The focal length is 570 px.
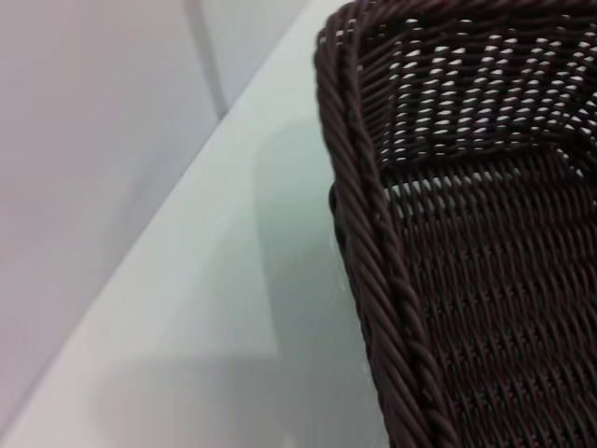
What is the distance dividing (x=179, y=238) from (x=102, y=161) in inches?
3.85

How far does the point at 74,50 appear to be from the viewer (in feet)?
0.856

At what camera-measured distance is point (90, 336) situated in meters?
0.381

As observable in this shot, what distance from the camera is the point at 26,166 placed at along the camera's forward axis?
270mm

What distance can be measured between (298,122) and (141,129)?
13.5 centimetres

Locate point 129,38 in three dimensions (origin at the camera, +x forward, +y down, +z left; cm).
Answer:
(28.9, -9.5, 8.2)

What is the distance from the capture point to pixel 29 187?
279 mm

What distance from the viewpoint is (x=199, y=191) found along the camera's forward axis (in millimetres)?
415

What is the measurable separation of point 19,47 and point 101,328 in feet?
0.674

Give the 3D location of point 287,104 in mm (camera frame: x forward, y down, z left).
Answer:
(437, -94, 3)

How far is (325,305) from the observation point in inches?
15.06

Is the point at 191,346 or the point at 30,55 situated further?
the point at 191,346

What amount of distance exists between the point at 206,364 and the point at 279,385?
0.049m

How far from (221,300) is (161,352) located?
5.1cm

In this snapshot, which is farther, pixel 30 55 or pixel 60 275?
pixel 60 275

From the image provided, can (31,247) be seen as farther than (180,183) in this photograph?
No

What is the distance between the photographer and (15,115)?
249 millimetres

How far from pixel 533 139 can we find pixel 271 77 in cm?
20.4

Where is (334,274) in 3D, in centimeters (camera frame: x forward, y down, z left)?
(39.1, 3.3, -2.9)

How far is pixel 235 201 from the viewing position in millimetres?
413

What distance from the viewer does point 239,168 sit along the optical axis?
0.421 m
